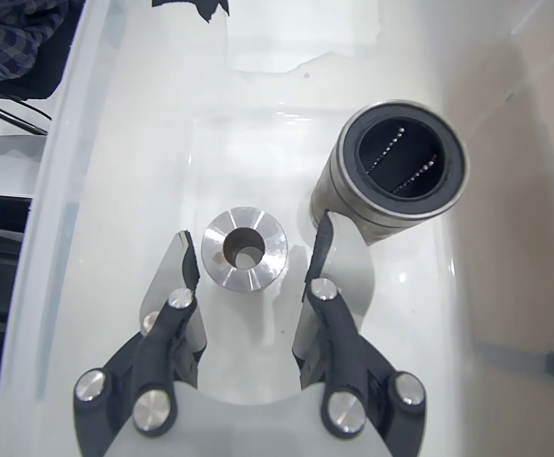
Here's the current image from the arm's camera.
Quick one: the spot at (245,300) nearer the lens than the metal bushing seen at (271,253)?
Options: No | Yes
No
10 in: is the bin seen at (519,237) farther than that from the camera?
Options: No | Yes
No
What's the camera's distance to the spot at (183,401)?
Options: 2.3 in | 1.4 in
2.3 in
